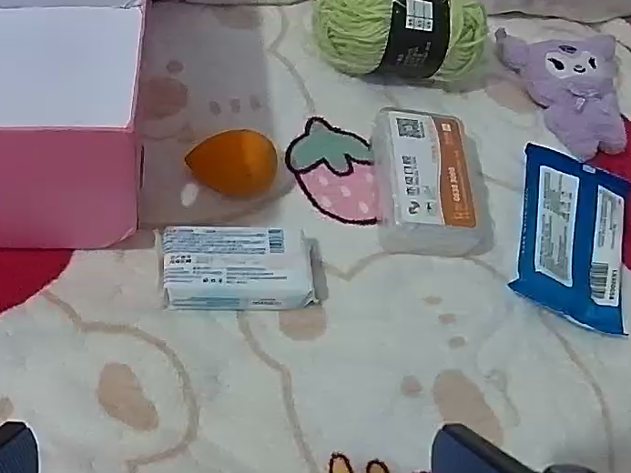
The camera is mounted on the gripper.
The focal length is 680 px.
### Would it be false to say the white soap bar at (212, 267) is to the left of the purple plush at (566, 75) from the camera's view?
no

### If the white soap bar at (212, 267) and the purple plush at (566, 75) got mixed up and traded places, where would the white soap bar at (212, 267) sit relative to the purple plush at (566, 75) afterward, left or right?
right

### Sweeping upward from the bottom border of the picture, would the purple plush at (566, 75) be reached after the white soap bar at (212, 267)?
yes

